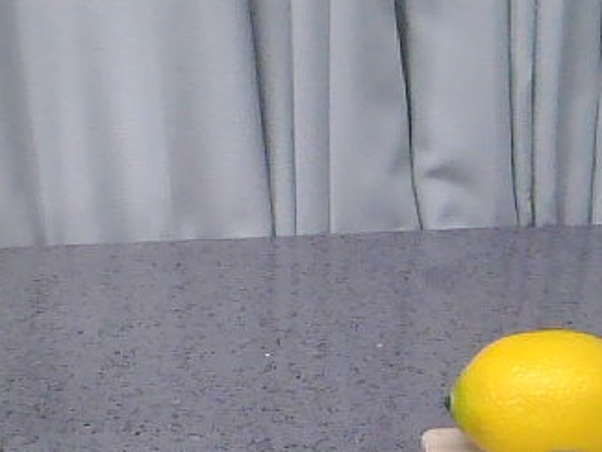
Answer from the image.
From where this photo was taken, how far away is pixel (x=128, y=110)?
approximately 70.8 centimetres

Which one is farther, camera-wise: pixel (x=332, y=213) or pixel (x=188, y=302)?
pixel (x=332, y=213)

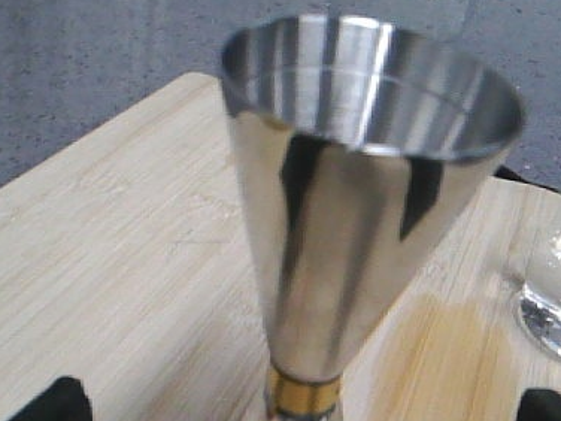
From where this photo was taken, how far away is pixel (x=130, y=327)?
approximately 22.3 centimetres

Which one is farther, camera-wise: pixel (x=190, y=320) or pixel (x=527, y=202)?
pixel (x=527, y=202)

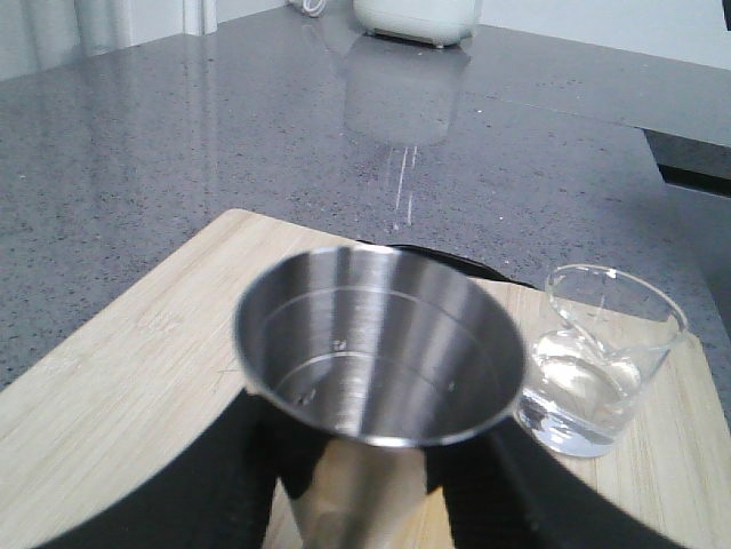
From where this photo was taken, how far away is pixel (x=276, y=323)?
approximately 10.8 centimetres

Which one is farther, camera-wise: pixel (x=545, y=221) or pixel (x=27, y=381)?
pixel (x=545, y=221)

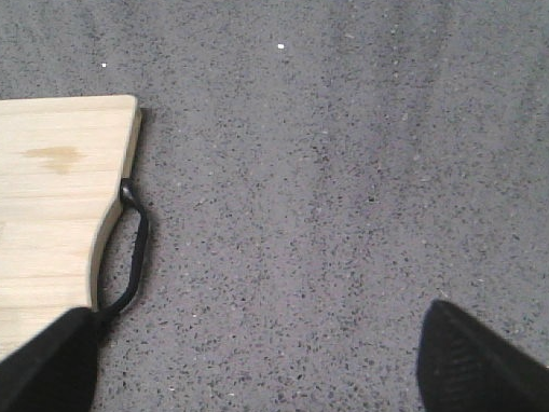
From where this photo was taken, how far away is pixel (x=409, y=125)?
approximately 38.8 centimetres

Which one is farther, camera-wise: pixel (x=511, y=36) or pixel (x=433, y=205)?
pixel (x=511, y=36)

